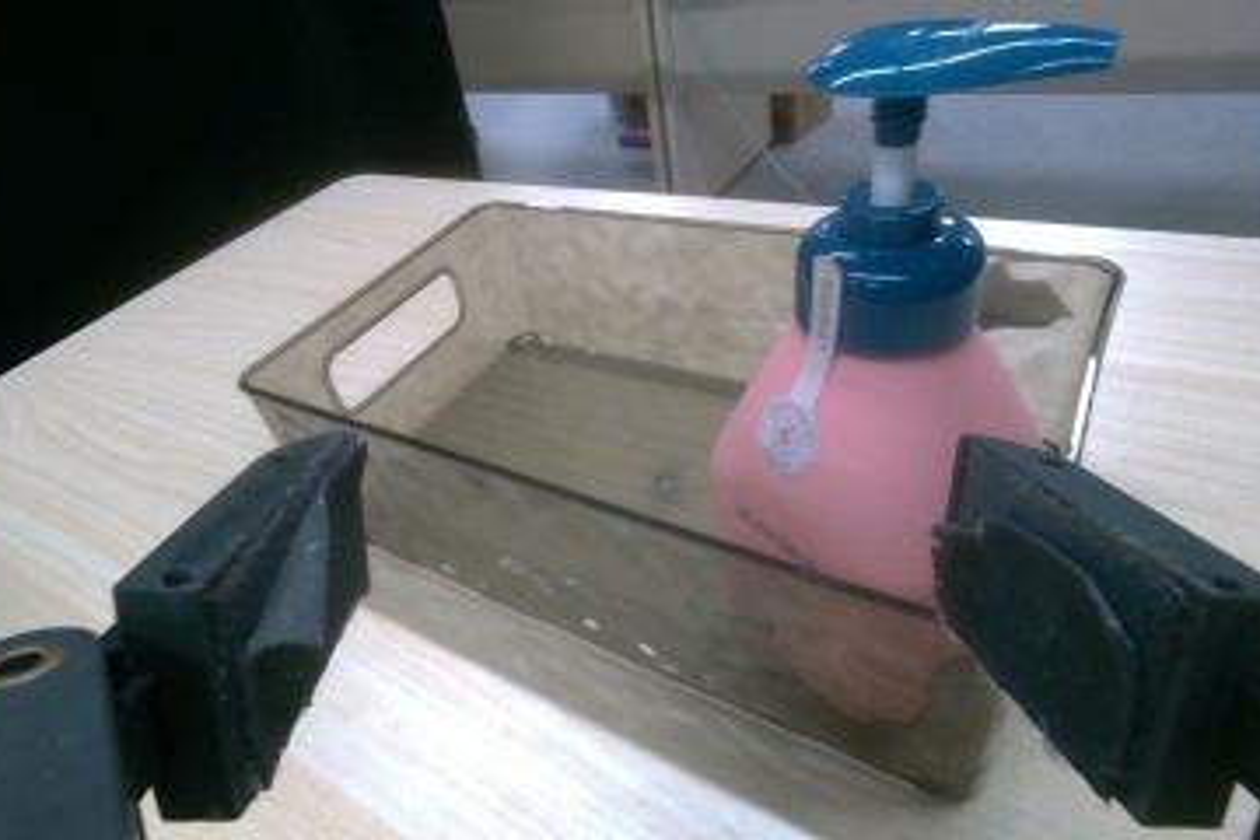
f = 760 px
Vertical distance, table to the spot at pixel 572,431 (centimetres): 0
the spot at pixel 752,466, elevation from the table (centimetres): 8
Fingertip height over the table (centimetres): 14
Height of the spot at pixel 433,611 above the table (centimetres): 0
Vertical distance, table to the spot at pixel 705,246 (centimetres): 7
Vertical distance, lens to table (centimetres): 22
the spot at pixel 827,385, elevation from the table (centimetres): 11
